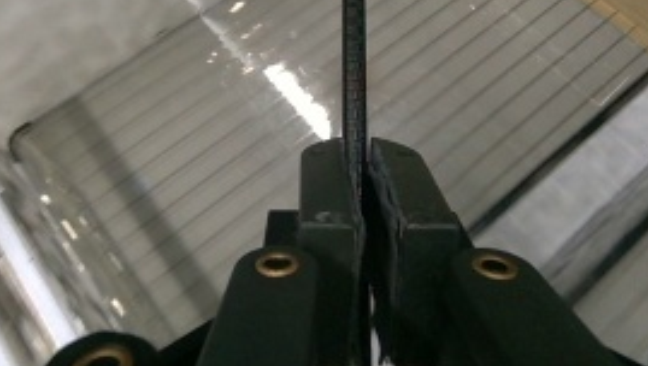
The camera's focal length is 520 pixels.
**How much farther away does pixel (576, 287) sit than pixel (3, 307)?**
0.071 metres.

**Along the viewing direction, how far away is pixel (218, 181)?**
0.205 metres.

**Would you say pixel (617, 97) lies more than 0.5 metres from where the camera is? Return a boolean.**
False

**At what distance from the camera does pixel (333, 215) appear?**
0.078 metres.

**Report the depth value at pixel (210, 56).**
0.224 metres.

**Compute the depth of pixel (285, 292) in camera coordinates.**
0.066 metres.

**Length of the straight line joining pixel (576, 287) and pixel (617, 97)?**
0.082 metres.

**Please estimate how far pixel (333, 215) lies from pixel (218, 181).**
0.135 metres.

